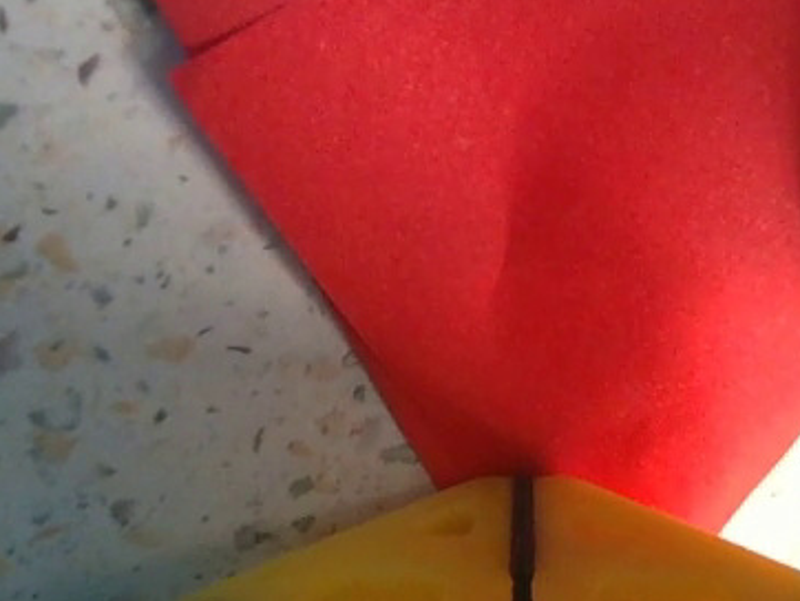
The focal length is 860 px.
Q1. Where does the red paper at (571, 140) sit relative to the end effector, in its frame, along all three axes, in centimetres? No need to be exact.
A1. 0 cm right, 4 cm up and 0 cm forward, relative to the hand.

